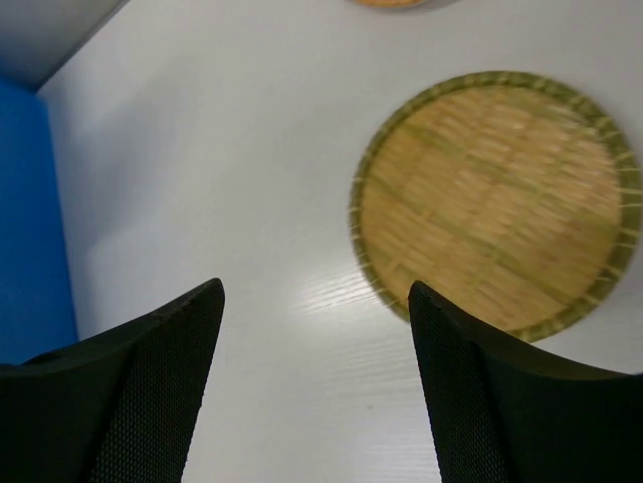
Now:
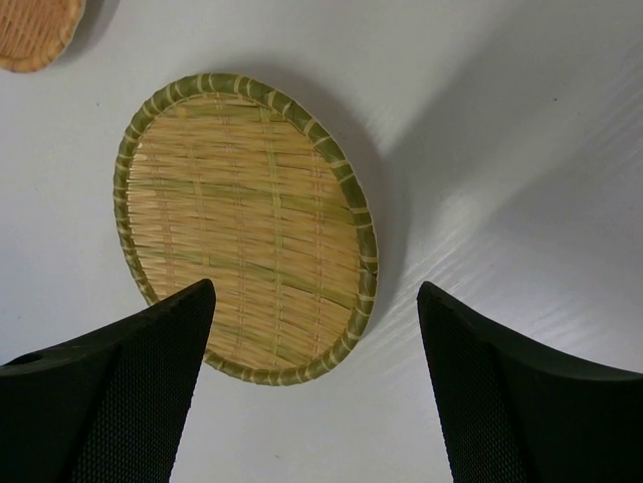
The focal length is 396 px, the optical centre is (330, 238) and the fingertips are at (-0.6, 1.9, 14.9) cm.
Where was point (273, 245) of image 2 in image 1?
[507, 228]
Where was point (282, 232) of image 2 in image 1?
[525, 223]
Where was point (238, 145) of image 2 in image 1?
[531, 141]
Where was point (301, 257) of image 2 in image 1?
[532, 248]
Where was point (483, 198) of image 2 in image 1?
out of view
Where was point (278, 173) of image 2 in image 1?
[556, 177]
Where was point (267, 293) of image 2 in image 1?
[474, 264]
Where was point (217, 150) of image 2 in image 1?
[505, 136]
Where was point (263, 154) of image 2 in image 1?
[551, 157]
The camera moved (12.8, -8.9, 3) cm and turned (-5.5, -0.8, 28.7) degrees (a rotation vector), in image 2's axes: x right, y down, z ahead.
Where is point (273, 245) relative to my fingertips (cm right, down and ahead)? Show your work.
In image 1: (507, 228)
Lens distortion: small
Without the rotation = (507, 228) rotated by (5.5, 0.8, -28.7) degrees = (480, 104)
Parallax in x = 480 - 273 = 207 px
Pixels from centre = 480 - 330 = 150 px
Depth = (focal length * move right - pixels from centre * move ahead) / parallax = (396 * 12.8 - 150 * 3) / 207 = (5068.8 - 450) / 207 = 4618.8 / 207 = 22.3 cm
Right of the camera = (x - centre x) * depth / focal length = (273 - 330) * 22.3 / 396 = -3.2 cm
Down from the camera = (y - centre y) * depth / focal length = (245 - 238) * 22.3 / 396 = 0.4 cm
Offset = (right, down, depth) - fingertips = (-3.2, 0.4, 22.3) - (-0.6, 1.9, 14.9) = (-2.6, -1.5, 7.4) cm
Between the fingers? no
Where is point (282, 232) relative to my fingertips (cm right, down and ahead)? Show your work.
In image 1: (525, 223)
Lens distortion: small
Without the rotation = (525, 223) rotated by (5.5, 0.8, -28.7) degrees = (494, 90)
Parallax in x = 494 - 282 = 212 px
Pixels from centre = 494 - 330 = 164 px
Depth = (focal length * move right - pixels from centre * move ahead) / parallax = (396 * 12.8 - 164 * 3) / 212 = (5068.8 - 492) / 212 = 4576.8 / 212 = 21.6 cm
Right of the camera = (x - centre x) * depth / focal length = (282 - 330) * 21.6 / 396 = -2.6 cm
Down from the camera = (y - centre y) * depth / focal length = (232 - 238) * 21.6 / 396 = -0.3 cm
Offset = (right, down, depth) - fingertips = (-2.6, -0.3, 21.6) - (-0.6, 1.9, 14.9) = (-2.0, -2.2, 6.7) cm
Between the fingers? no
